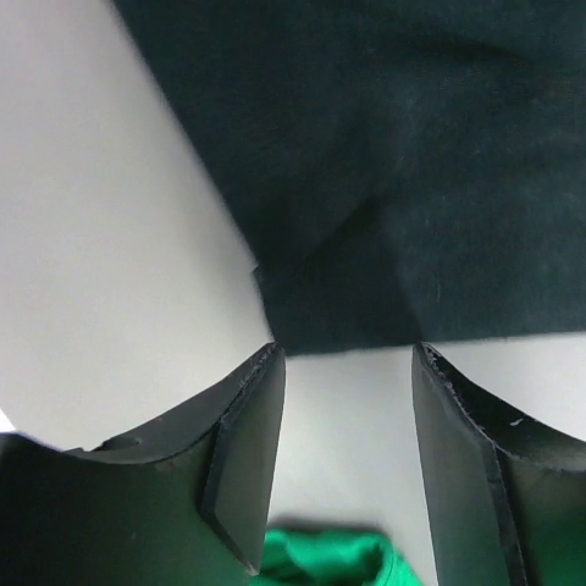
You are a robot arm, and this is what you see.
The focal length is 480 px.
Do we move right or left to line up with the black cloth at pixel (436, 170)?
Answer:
Right.
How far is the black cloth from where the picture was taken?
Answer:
Approximately 12.8 cm.
